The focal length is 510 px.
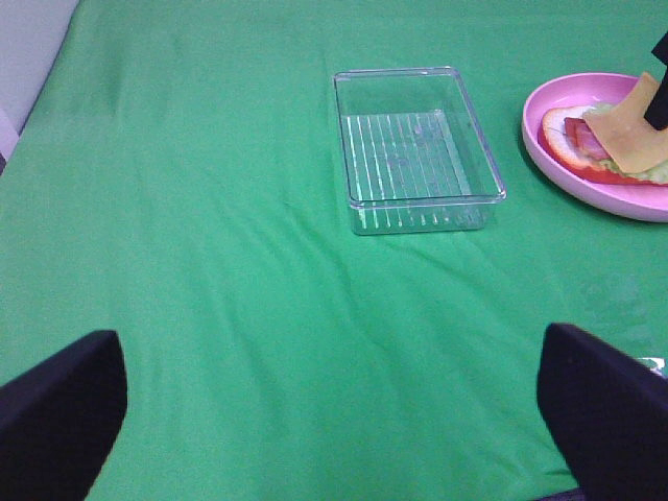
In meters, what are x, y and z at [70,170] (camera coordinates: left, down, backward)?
(0.258, -0.056, -0.513)

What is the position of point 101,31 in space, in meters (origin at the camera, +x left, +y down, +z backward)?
(0.299, -0.255, -0.676)

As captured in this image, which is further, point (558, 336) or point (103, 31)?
point (103, 31)

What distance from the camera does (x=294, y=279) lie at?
0.433m

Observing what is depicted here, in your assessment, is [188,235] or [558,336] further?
[188,235]

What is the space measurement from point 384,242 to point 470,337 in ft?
0.363

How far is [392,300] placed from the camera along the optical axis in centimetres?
42.1

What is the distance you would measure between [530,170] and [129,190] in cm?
39.6

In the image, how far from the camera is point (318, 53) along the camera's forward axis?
654 millimetres

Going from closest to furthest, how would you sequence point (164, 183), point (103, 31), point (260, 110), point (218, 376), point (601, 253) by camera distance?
point (218, 376) < point (601, 253) < point (164, 183) < point (260, 110) < point (103, 31)

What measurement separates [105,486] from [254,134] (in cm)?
35.1

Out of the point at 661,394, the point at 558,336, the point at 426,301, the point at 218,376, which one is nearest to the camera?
the point at 661,394

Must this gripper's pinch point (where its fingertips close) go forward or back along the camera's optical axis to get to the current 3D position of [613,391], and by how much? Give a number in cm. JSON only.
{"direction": "back", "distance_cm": 2.6}

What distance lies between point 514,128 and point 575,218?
13.3 cm

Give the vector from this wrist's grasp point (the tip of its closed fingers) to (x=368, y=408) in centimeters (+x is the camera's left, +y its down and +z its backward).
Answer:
(-2.6, 9.6, -24.4)

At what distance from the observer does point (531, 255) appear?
454 mm

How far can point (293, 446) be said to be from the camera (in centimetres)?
34.8

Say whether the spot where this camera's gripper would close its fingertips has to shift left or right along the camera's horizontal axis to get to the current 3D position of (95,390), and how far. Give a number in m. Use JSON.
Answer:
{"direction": "left", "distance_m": 0.048}

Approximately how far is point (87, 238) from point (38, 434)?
40.9 cm

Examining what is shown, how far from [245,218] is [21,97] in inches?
11.76

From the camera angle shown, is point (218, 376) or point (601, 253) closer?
point (218, 376)

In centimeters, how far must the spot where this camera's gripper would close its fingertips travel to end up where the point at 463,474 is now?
26.8

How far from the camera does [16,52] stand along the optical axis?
21.95 inches

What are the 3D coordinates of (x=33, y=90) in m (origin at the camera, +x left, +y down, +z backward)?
(0.336, -0.155, -0.586)

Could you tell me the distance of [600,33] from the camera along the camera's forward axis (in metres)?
0.690

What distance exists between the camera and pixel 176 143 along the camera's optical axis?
0.541 meters

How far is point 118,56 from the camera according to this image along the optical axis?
0.640 meters
